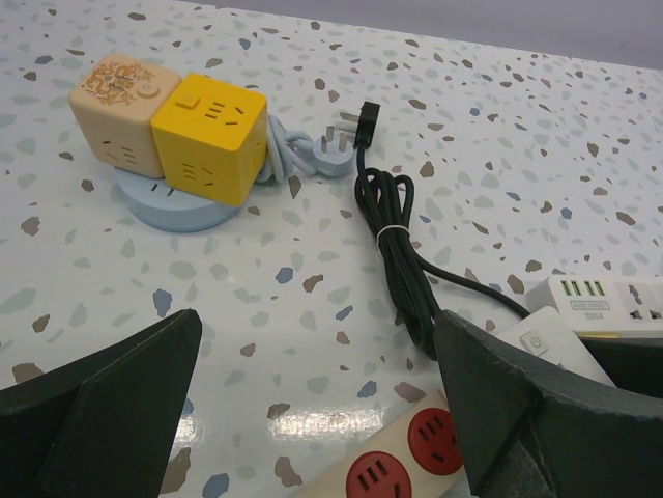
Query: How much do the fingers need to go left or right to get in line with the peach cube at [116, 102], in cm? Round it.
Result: left 13 cm
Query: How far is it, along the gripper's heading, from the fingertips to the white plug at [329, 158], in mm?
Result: 215 mm
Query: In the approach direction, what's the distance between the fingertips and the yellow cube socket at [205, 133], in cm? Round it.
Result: 14 cm
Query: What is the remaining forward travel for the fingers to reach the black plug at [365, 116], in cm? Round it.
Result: 26 cm
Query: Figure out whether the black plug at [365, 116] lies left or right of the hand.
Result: right
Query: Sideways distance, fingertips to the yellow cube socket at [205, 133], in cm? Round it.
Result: left 7 cm
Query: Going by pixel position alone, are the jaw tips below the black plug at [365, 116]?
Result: yes
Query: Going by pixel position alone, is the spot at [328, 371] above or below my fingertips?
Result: below
